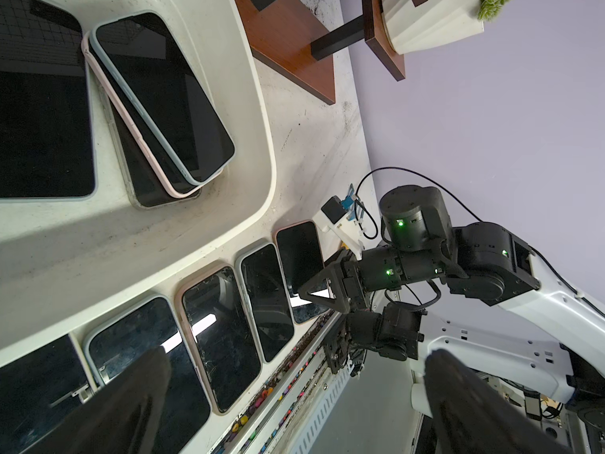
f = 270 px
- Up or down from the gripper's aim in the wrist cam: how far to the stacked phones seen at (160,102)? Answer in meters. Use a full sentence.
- In gripper coordinates, the vertical delta from the gripper's pointing axis to the stacked phones seen at (160,102) is 0.061 meters up.
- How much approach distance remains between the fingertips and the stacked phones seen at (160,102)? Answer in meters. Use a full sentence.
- Depth-wise, along the approach, the stacked phones seen at (160,102) lie in front of the fingers by 0.211 meters.
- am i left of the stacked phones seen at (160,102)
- Nope
